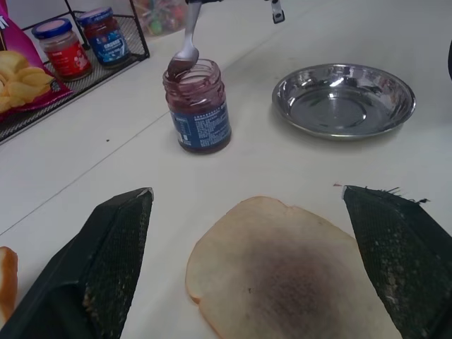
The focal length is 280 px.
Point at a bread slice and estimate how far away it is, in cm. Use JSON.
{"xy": [275, 273], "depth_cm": 17.9}
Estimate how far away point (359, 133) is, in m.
0.261
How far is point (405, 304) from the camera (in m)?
0.070
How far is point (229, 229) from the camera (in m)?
0.208
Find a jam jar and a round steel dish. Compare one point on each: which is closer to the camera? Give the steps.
Jam jar: at (195, 92), depth ≈ 25.1 cm
Round steel dish: at (333, 102), depth ≈ 31.7 cm
Depths: 25.1 < 31.7
Closer: jam jar
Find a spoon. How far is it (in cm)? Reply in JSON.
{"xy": [186, 58], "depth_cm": 25.0}
